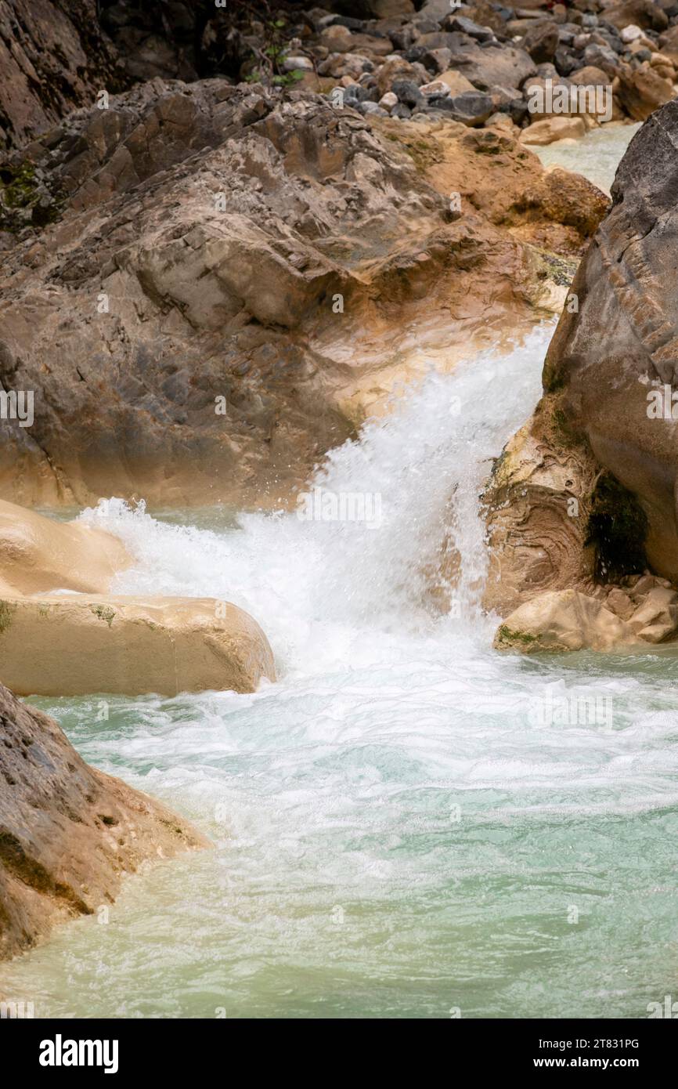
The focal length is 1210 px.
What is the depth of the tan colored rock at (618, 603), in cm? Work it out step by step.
Opposite edges: (607, 593), (633, 613)
True size ≈ 18.4 cm
Size in the image = sqrt((633 - 607)^2 + (613 - 593)^2) = 33 px
Depth = focal length * true size / size in the image = 1210 * 18.4 / 33 = 674.7 cm
